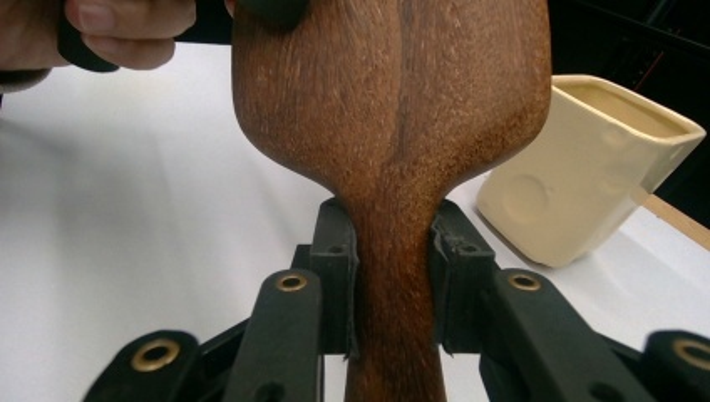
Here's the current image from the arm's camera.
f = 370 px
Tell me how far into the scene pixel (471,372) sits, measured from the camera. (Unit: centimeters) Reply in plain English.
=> Looking through the camera, pixel (471,372) is about 18.8 centimeters away.
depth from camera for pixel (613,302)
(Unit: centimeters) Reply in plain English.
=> The camera is separated from pixel (613,302) by 25.0 centimeters.
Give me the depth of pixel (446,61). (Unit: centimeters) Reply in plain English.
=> The depth of pixel (446,61) is 7.1 centimeters.
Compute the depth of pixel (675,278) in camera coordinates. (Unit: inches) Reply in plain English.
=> The camera sees pixel (675,278) at a depth of 11.3 inches.
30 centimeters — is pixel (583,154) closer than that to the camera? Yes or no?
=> Yes
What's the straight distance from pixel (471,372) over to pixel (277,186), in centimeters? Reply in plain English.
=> Measured point to point, pixel (471,372) and pixel (277,186) are 17.2 centimeters apart.
